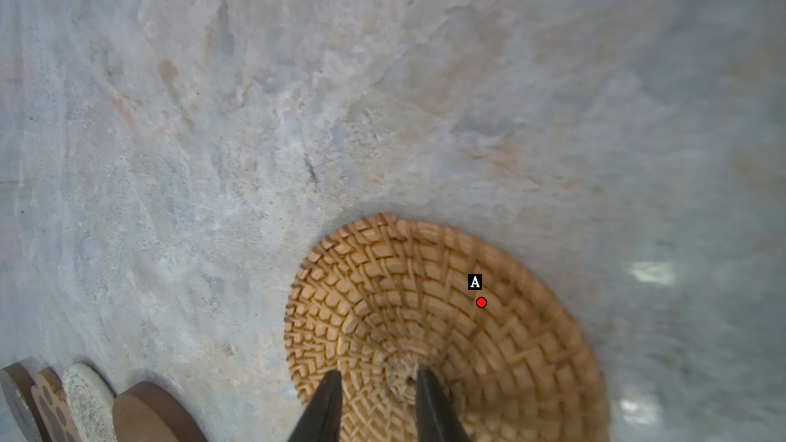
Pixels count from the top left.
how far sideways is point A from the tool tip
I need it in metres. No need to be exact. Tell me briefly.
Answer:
Close to 0.03 m to the right.
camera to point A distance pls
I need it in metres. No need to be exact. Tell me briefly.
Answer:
The depth is 0.08 m.
